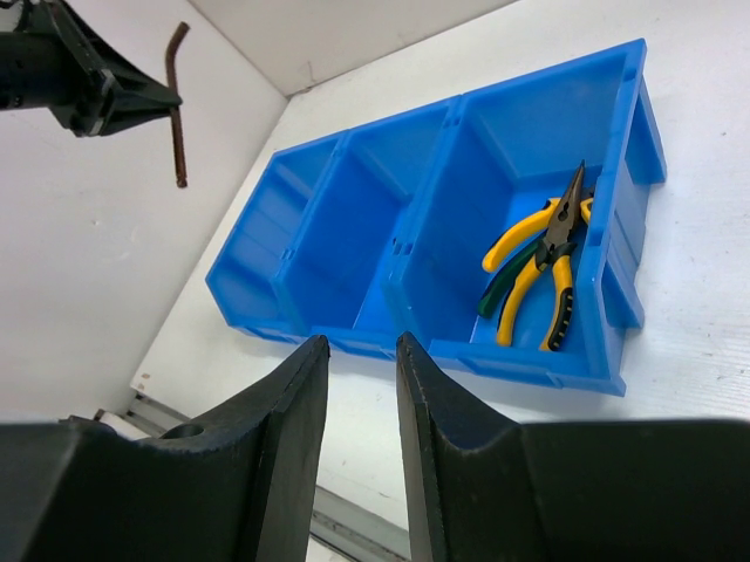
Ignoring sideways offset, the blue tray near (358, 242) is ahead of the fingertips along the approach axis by 29 centimetres.
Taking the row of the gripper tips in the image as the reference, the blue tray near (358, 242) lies above it.
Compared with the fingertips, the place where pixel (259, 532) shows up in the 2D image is lower.
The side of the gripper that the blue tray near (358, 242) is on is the left.
